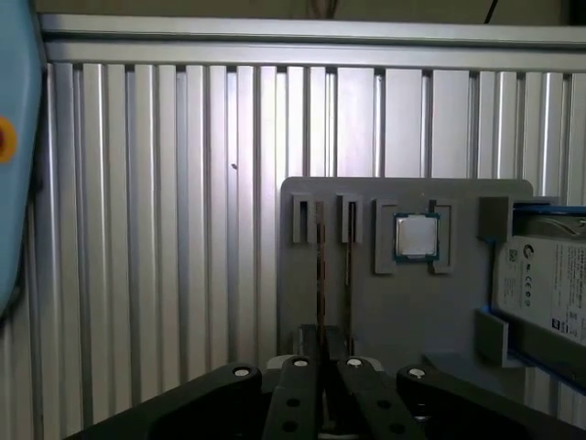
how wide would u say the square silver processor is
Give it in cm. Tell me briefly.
Approximately 3 centimetres.
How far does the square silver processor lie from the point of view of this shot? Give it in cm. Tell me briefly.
About 28 centimetres.
